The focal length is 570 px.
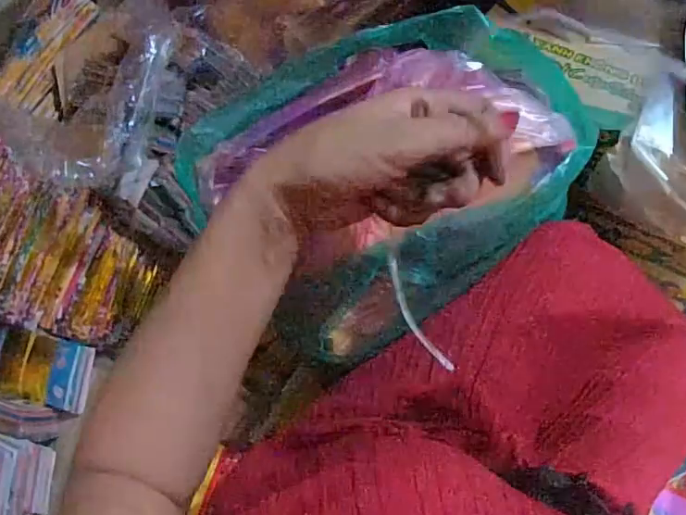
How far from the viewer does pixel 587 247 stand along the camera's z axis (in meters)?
0.502

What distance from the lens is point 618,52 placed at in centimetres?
58.7

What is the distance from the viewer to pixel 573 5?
0.641m

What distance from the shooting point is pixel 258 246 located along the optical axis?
0.974 ft

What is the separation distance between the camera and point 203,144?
1.672ft

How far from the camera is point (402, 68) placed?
1.482 feet

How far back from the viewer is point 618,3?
2.061 feet

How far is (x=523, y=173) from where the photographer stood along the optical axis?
404 millimetres
